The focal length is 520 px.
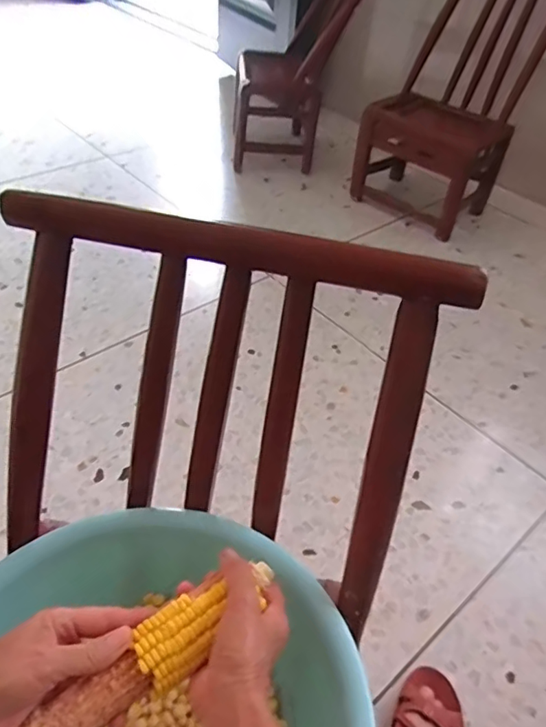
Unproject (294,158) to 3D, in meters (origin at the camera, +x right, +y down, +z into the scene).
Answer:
(0.077, -0.722, 1.880)

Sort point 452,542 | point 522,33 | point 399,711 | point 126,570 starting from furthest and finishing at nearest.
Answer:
point 522,33 → point 452,542 → point 399,711 → point 126,570

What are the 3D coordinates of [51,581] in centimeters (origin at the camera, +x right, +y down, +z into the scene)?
(-20.5, 20.2, 47.8)

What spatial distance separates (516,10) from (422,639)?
168.5cm

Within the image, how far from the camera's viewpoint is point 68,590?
0.489 m

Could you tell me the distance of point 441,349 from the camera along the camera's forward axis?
1366 mm

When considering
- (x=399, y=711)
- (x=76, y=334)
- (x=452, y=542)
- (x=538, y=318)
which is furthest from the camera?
(x=538, y=318)

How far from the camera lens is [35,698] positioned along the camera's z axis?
0.334 m

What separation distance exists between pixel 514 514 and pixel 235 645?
2.585 feet

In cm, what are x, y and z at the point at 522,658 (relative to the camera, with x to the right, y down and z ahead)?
(38.4, 45.5, 79.9)

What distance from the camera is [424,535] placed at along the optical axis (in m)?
0.945

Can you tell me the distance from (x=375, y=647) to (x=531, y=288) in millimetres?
1129

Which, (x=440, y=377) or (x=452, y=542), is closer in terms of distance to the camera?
(x=452, y=542)

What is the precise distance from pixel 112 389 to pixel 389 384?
0.829 meters

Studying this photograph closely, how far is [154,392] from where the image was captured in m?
0.500

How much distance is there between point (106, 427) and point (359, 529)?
2.380ft

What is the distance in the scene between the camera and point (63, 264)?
453 mm

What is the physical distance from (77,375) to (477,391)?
35.64 inches

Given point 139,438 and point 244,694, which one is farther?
point 139,438

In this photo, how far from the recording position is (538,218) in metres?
1.795

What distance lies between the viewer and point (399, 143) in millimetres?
1654

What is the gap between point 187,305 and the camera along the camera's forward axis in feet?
2.905

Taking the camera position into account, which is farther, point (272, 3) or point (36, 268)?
point (272, 3)
